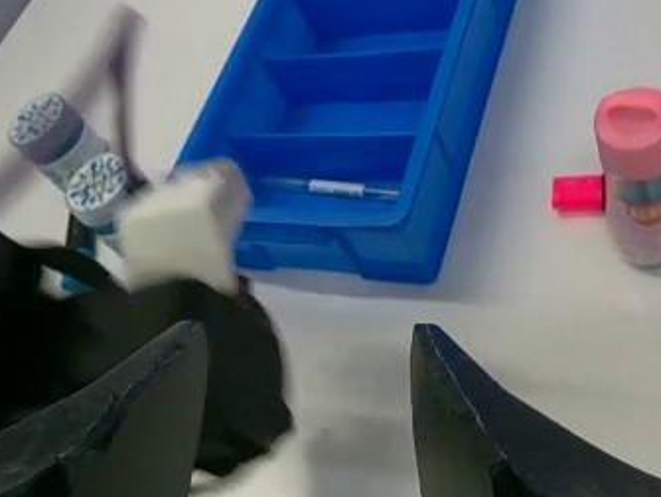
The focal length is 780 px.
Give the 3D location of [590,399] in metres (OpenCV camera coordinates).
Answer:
(0.151, 0.088, 0.449)

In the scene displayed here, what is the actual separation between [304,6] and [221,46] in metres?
0.134

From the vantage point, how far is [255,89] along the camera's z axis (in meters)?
0.643

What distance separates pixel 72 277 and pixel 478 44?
0.381 metres

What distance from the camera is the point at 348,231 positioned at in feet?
1.643

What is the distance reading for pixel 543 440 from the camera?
0.088 metres

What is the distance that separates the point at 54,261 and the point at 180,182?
9.8cm

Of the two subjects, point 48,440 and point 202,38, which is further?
point 202,38

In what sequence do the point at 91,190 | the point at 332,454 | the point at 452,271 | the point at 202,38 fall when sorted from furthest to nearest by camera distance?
the point at 202,38
the point at 91,190
the point at 452,271
the point at 332,454

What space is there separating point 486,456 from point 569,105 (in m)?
0.535

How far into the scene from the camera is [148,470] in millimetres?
106

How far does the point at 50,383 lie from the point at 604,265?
352 millimetres

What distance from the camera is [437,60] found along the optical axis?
0.581 m

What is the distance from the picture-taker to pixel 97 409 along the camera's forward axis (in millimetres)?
98

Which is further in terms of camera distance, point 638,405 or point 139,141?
point 139,141

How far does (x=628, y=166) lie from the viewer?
404 millimetres

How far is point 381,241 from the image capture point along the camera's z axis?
50.2 cm

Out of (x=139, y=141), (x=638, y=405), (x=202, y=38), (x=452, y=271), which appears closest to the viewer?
(x=638, y=405)

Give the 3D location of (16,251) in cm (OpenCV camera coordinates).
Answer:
(-11.3, 0.1, 27.9)

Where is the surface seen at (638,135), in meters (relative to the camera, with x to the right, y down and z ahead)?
(0.156, -0.058, 0.391)

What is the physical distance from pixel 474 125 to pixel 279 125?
17.9 centimetres

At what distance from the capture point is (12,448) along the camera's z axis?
8.5 centimetres

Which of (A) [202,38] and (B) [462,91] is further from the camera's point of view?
(A) [202,38]
